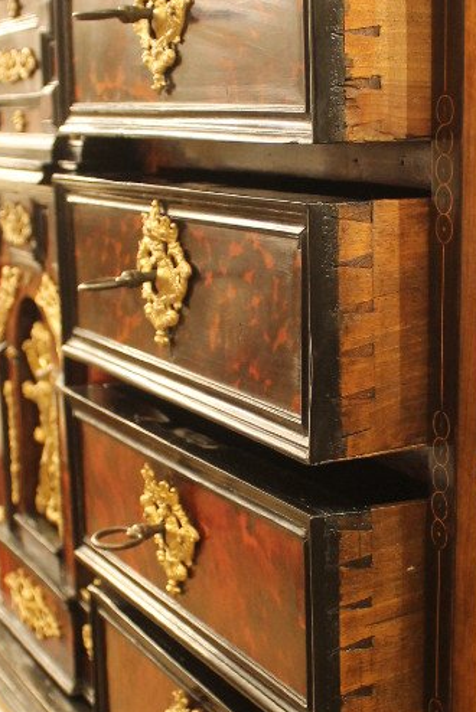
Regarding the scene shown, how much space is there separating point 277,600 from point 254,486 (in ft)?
0.24

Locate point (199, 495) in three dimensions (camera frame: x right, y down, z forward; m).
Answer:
(-0.03, 0.10, 0.98)

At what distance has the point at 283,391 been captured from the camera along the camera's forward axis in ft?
2.72

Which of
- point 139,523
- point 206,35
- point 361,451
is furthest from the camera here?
point 139,523

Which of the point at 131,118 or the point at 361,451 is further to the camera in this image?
the point at 131,118

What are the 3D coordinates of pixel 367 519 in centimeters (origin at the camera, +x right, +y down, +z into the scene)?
(8, 10, 81)

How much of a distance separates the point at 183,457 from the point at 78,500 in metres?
0.30

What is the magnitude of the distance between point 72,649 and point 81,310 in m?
0.38

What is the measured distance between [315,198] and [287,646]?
0.28 metres

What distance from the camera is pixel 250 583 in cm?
91

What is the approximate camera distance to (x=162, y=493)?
104 cm

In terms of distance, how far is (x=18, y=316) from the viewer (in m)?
1.52

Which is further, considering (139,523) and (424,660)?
(139,523)

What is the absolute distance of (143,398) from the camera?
118cm

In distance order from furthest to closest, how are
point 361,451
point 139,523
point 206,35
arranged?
point 139,523 > point 206,35 > point 361,451

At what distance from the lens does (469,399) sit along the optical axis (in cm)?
79

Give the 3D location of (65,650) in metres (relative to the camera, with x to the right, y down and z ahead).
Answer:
(-0.17, 0.30, 1.41)

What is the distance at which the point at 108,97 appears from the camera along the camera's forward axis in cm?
113

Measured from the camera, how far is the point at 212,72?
3.05 feet

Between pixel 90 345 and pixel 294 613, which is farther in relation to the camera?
pixel 90 345

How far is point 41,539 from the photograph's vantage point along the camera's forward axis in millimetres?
1485

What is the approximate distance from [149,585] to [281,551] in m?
0.26

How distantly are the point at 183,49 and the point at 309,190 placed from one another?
0.43ft
